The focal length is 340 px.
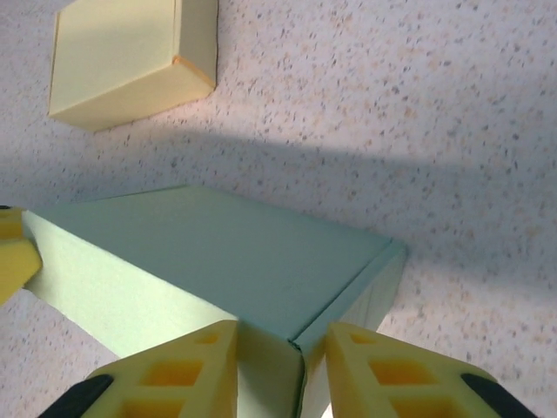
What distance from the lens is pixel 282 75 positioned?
0.749ft

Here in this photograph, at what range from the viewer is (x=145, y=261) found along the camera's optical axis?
0.119 metres

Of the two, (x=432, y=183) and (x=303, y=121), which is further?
(x=303, y=121)

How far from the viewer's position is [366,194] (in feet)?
0.623

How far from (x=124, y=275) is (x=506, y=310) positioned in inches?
6.38

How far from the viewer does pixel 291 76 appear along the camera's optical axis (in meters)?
0.224

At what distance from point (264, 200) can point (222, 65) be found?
0.373 feet

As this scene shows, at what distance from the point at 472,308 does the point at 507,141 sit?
81mm

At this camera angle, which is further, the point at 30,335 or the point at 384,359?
the point at 30,335

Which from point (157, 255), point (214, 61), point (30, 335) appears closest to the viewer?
point (157, 255)

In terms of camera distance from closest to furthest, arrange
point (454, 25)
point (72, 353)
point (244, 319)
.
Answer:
point (244, 319) → point (454, 25) → point (72, 353)

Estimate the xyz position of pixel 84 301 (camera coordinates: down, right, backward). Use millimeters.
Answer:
(37, -80, -139)

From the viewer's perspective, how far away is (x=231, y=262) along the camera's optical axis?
125 millimetres

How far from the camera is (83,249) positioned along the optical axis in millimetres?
131

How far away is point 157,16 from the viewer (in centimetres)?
23.3

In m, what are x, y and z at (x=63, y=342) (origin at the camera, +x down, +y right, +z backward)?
(0.115, -0.191, -0.298)

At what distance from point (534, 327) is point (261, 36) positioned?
23.5 cm

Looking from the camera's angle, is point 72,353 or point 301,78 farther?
point 72,353

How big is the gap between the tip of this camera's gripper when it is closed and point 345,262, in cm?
5.3

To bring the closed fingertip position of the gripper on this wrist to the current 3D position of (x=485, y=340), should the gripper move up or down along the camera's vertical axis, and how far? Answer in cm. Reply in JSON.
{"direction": "down", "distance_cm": 2.4}

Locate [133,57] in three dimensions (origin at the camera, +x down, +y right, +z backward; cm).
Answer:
(-11.0, -10.4, -23.9)

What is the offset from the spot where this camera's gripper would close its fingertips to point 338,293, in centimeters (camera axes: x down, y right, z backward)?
(-0.8, 1.8, -1.9)

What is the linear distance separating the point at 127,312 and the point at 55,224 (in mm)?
54

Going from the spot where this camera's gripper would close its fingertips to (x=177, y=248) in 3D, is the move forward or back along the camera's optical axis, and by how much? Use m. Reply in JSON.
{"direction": "forward", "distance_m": 0.040}

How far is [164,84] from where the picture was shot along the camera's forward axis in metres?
0.241

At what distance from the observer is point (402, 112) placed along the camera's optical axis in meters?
0.187
